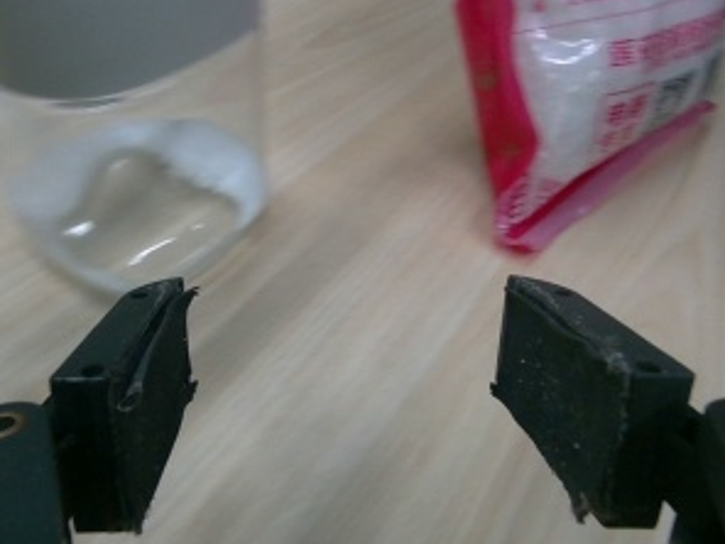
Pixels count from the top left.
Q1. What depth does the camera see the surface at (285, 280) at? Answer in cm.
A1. 16.5 centimetres

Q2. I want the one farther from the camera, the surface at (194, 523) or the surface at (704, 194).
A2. the surface at (704, 194)

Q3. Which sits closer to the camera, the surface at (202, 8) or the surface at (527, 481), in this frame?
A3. the surface at (202, 8)

